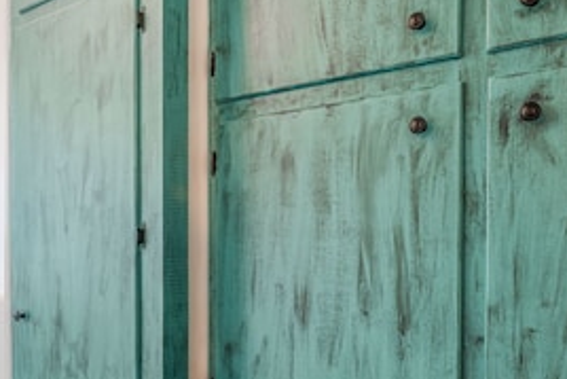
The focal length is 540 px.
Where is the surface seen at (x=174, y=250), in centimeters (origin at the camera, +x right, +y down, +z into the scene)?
(-26, 15, 123)

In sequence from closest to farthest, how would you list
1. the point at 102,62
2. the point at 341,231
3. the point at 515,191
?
the point at 515,191, the point at 341,231, the point at 102,62

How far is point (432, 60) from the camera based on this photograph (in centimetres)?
105

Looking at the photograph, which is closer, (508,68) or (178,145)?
(508,68)

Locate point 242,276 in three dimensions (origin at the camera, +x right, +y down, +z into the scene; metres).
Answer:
(-0.11, 0.21, 1.27)

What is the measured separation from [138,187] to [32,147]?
0.48 m

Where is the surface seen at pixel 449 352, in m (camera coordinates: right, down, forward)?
(0.29, 0.30, 0.99)

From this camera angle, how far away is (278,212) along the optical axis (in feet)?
3.99

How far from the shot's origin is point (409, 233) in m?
1.05

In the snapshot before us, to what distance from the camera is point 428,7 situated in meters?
1.05

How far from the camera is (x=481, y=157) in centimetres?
99

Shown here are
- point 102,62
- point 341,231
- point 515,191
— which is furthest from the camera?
point 102,62

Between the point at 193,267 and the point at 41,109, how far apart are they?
662mm

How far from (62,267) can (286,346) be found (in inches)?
26.0

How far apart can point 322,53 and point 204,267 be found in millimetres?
565

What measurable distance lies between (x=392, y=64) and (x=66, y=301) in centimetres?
100

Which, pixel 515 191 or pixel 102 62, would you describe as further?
pixel 102 62

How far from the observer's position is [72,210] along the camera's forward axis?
54.8 inches

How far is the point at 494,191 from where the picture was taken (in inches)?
37.9

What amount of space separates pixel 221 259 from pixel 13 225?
0.72m

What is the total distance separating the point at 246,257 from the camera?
1.26 metres

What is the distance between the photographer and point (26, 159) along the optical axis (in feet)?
5.02

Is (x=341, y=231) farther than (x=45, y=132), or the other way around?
(x=45, y=132)
